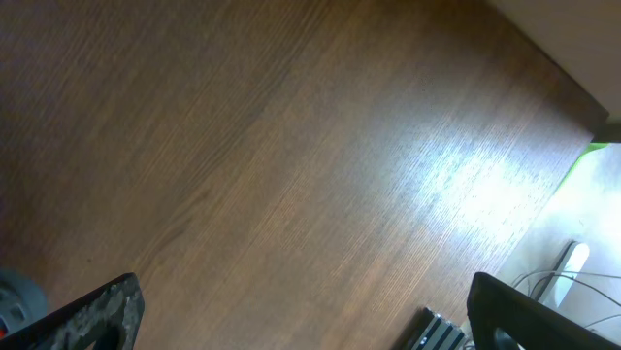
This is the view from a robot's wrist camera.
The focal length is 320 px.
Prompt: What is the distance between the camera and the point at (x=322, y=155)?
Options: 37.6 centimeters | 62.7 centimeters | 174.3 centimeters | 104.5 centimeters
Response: 37.6 centimeters

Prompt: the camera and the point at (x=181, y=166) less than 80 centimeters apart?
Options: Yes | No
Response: Yes

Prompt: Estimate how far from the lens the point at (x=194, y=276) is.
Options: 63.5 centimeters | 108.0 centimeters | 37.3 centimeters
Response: 37.3 centimeters

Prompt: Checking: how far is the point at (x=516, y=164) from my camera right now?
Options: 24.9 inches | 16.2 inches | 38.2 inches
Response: 16.2 inches

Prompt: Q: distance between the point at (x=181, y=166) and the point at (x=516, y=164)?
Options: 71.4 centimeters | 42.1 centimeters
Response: 42.1 centimeters

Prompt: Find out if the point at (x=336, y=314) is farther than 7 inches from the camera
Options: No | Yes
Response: Yes

